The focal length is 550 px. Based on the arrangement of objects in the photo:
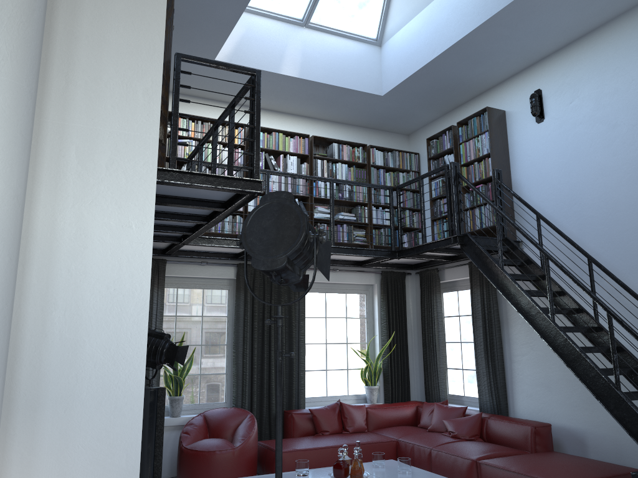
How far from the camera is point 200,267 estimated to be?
264 inches

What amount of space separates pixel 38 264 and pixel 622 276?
5043mm

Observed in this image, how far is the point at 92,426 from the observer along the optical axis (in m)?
1.78

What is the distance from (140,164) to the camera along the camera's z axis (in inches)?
79.6

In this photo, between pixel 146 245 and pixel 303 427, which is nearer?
pixel 146 245

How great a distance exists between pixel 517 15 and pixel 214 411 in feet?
17.2

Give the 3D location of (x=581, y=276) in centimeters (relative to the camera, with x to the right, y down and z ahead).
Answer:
(264, 60, 555)

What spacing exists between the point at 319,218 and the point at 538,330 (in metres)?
3.18

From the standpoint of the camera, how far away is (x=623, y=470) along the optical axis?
4.62m

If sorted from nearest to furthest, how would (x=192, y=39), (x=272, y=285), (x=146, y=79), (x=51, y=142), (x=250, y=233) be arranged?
(x=51, y=142), (x=146, y=79), (x=250, y=233), (x=192, y=39), (x=272, y=285)

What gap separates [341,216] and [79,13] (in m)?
5.59

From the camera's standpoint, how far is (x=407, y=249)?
6.72 meters

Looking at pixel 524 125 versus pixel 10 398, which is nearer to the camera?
pixel 10 398

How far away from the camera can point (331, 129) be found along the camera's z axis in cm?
796

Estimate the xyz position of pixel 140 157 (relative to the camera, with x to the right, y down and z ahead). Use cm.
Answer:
(-66, -22, 203)

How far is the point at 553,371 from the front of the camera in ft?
18.9

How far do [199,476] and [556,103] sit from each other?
5.36 m

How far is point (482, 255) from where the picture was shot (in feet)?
18.5

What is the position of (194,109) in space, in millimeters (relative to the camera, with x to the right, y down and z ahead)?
(-1604, -1375, 7087)

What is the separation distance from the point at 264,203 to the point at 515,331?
472cm

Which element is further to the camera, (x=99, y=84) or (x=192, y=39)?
(x=192, y=39)

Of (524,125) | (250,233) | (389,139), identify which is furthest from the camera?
(389,139)

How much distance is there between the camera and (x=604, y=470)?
459cm
